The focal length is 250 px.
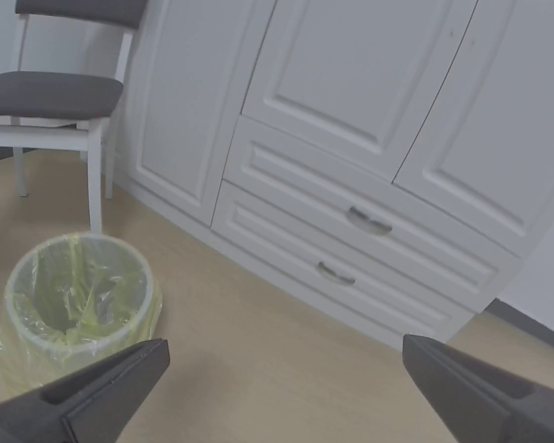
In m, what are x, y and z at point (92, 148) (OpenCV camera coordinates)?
(-0.362, -0.141, 0.422)

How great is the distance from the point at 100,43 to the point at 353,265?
44.35 inches

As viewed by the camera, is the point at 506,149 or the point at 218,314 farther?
the point at 218,314

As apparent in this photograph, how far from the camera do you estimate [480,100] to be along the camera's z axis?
39.4 centimetres

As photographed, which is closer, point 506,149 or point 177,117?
point 506,149

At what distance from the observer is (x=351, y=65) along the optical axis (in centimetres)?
47.0

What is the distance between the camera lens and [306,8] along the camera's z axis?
0.447 meters

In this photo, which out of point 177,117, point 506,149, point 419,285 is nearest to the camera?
point 506,149

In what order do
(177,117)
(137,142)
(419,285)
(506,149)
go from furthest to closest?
(137,142), (177,117), (419,285), (506,149)

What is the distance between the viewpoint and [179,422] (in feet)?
1.304

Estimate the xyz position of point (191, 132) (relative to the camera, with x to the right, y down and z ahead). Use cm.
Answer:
(-24.4, -25.1, 68.5)

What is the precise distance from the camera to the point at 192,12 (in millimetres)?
535

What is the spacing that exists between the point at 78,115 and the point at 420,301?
87.0 cm

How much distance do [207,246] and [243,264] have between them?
14.1cm

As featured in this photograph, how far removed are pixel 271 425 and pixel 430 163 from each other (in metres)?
0.644

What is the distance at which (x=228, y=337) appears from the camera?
59.8 cm

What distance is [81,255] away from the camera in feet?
1.279

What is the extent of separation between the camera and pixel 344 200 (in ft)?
1.935

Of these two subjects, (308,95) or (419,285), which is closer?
(308,95)

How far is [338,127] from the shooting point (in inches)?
21.01

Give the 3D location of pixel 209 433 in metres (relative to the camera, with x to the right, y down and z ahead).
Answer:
(-0.130, 0.410, 0.399)

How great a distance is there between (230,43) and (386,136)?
1.425ft

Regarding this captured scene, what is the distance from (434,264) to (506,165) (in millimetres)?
279
